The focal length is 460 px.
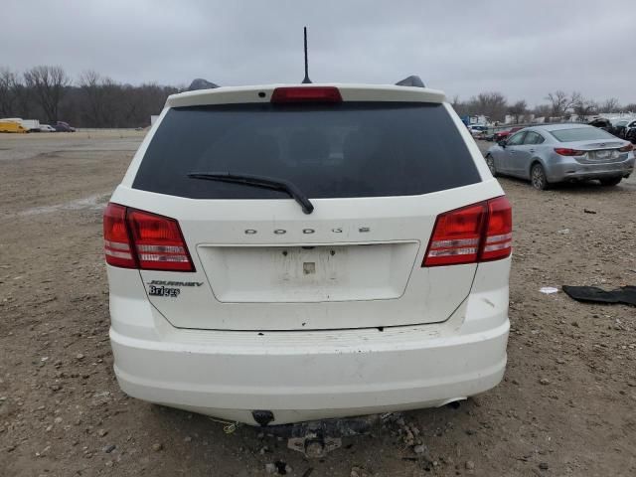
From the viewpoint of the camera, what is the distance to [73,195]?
1112cm

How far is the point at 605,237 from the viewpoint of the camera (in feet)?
21.5

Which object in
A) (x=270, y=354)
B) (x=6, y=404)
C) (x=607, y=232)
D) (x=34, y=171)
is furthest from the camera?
(x=34, y=171)

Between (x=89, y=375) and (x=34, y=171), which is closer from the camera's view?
(x=89, y=375)

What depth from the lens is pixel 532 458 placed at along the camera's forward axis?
2.37m

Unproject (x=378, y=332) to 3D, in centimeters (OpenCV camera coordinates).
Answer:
(26, 40, 198)

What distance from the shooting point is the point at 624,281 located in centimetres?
475

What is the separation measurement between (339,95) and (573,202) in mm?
8825

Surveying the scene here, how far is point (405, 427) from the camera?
2.62m

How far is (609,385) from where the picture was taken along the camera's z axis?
2.99 meters

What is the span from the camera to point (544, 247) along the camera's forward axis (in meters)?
6.12

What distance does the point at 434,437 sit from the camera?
8.36 ft

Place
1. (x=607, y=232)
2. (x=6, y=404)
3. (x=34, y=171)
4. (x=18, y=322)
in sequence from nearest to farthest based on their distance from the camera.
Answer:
1. (x=6, y=404)
2. (x=18, y=322)
3. (x=607, y=232)
4. (x=34, y=171)

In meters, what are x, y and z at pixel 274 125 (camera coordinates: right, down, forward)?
(-0.20, -0.52, 2.13)

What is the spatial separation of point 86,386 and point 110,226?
5.10 feet

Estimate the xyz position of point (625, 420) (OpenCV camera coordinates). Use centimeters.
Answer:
(175, 104, 264)

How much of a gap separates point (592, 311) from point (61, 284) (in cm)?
519

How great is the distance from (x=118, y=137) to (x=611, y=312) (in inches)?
2454

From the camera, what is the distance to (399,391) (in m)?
1.91

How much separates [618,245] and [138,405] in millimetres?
6068

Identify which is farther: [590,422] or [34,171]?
[34,171]

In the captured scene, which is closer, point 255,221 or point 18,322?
point 255,221

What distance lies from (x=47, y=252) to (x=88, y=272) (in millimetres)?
1372
